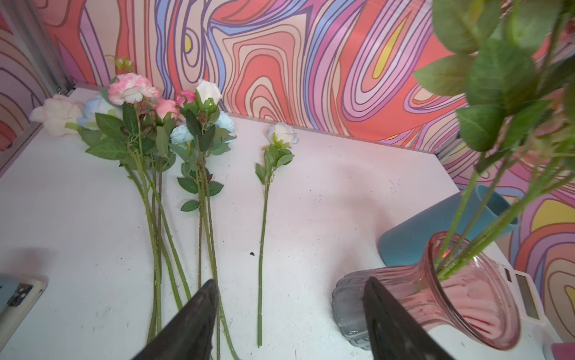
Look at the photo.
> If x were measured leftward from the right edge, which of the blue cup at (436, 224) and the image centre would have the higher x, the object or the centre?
the centre
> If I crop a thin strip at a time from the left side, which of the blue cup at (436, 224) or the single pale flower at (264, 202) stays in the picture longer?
the blue cup
